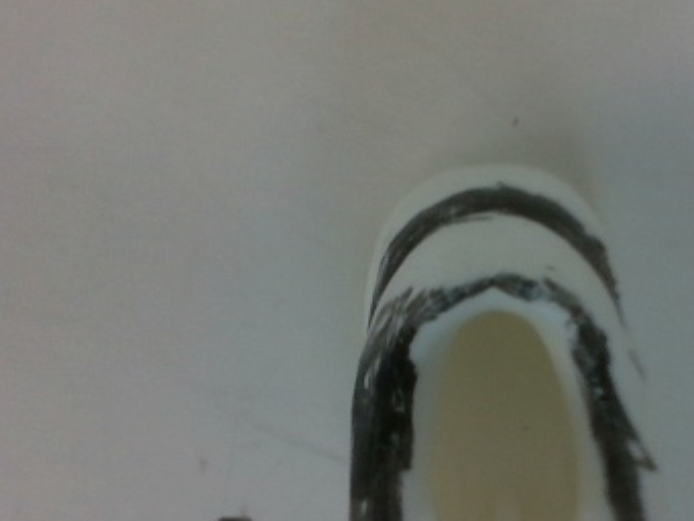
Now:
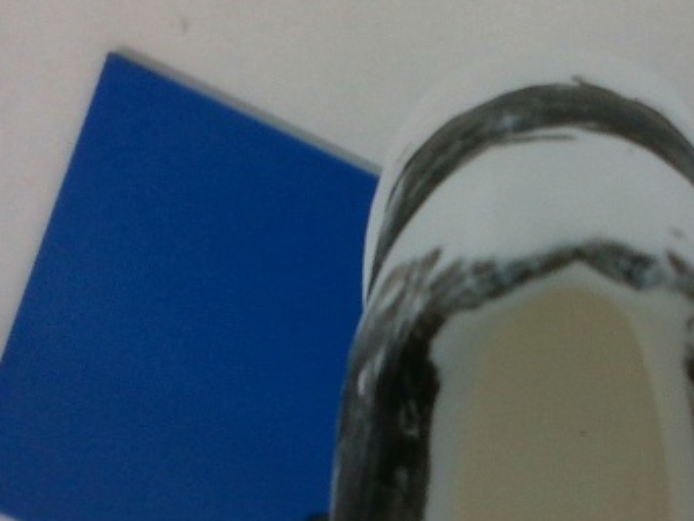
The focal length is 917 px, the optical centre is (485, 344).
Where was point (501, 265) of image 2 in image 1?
moved
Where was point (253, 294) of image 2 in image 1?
out of view
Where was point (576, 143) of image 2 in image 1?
moved
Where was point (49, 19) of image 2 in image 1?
out of view
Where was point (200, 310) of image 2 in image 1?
out of view
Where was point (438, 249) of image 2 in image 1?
moved
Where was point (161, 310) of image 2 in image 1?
out of view
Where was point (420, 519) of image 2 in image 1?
moved
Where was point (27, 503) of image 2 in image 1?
out of view
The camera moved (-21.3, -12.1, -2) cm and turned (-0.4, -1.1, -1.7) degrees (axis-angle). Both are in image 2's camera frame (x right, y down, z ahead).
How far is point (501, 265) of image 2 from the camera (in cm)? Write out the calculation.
In image 1: it moved, so can't triangulate
Depth ≈ 9.0 cm
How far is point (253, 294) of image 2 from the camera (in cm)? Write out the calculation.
In image 1: out of view, so can't triangulate
Depth ≈ 18.4 cm
